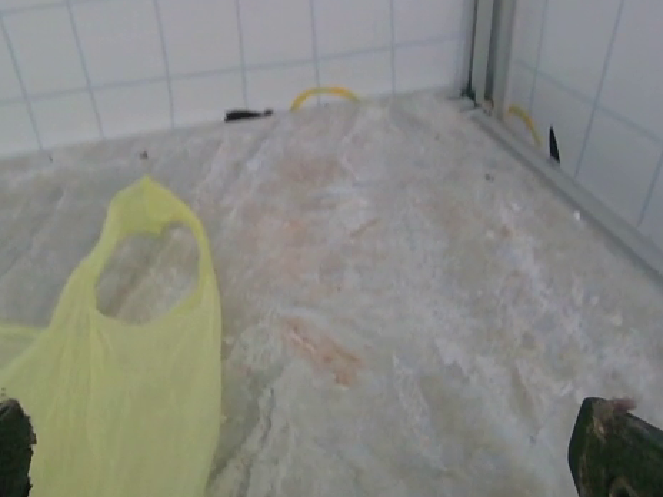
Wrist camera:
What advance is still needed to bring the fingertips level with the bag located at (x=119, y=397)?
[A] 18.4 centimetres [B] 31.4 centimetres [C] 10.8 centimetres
[C] 10.8 centimetres
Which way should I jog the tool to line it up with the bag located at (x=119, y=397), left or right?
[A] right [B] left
[B] left
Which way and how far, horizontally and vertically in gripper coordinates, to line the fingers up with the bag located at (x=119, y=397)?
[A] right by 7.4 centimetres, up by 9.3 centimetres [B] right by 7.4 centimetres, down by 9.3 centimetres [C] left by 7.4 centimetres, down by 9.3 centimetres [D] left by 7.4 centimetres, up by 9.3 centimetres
[C] left by 7.4 centimetres, down by 9.3 centimetres
